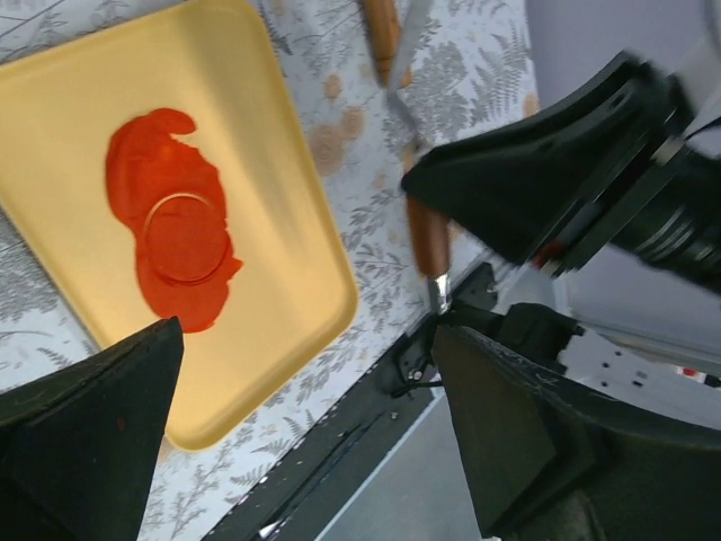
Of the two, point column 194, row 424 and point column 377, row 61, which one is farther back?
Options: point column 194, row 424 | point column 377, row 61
point column 377, row 61
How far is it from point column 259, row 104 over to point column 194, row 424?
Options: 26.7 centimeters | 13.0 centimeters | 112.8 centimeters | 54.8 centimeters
26.7 centimeters
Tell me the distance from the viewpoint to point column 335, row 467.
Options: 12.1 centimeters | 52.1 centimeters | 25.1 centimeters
52.1 centimeters
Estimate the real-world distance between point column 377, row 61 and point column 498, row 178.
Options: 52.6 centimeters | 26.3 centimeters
26.3 centimeters
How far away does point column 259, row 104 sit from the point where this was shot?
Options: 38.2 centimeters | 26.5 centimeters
38.2 centimeters
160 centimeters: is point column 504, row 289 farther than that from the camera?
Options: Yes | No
No
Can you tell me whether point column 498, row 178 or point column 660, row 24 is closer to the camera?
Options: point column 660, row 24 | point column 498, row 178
point column 498, row 178
